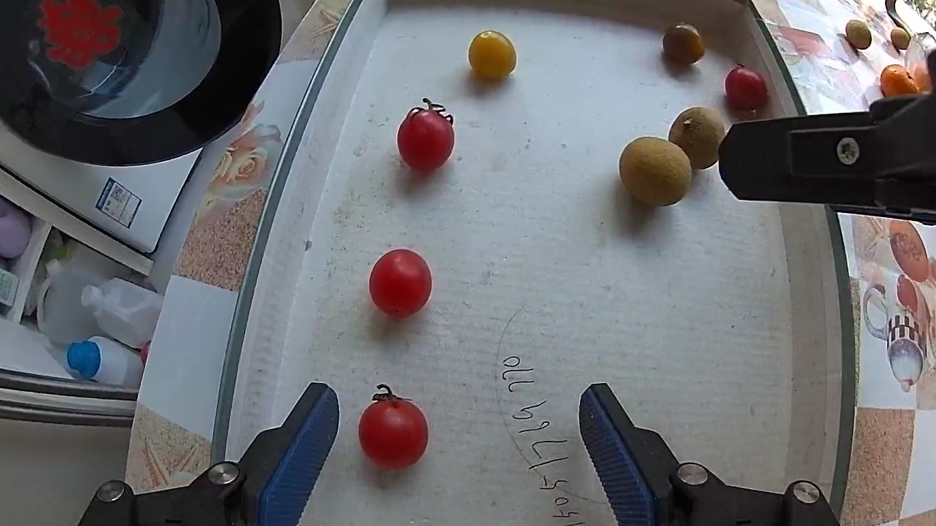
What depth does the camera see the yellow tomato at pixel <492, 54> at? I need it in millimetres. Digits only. 160
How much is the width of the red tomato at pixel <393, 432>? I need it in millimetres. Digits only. 23
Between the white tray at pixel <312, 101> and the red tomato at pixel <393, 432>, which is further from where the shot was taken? white tray
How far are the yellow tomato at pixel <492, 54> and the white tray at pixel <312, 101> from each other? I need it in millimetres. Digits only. 77
